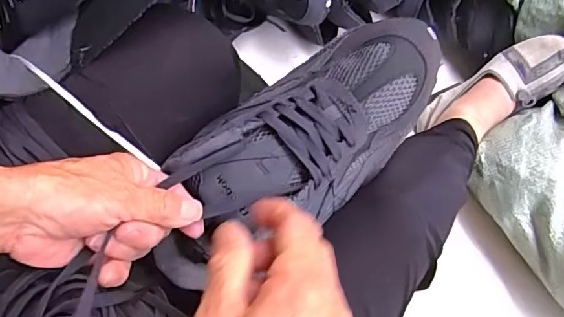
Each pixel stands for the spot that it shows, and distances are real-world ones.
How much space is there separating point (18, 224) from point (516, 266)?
2.222ft

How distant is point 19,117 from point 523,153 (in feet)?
1.88

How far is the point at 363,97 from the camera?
33.3cm

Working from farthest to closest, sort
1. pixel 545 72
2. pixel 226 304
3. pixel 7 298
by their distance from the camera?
pixel 545 72
pixel 7 298
pixel 226 304

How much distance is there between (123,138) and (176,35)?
0.280 feet

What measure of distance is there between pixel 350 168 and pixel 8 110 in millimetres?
254

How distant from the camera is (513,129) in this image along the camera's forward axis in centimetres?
65.6

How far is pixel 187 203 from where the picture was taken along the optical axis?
0.32 meters

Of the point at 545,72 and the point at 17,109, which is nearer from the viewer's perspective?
the point at 17,109

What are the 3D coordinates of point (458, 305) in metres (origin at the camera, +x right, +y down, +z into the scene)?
(0.256, 0.214, 0.707)

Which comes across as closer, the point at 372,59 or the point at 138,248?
the point at 138,248

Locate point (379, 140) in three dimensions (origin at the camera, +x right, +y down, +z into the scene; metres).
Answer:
(0.072, -0.013, 0.359)

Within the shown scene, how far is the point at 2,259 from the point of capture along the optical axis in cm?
29.6

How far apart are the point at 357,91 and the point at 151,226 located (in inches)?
6.41

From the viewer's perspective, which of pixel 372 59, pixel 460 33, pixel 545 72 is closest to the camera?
pixel 372 59

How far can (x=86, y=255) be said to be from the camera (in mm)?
296

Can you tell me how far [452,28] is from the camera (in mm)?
779

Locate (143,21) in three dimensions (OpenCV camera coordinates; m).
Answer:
(-0.098, -0.097, 0.345)

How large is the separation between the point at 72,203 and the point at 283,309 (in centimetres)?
13.6

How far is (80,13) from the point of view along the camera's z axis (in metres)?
0.38

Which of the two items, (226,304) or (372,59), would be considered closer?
(226,304)

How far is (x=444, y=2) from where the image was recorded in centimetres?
77.6

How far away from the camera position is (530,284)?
0.71 metres
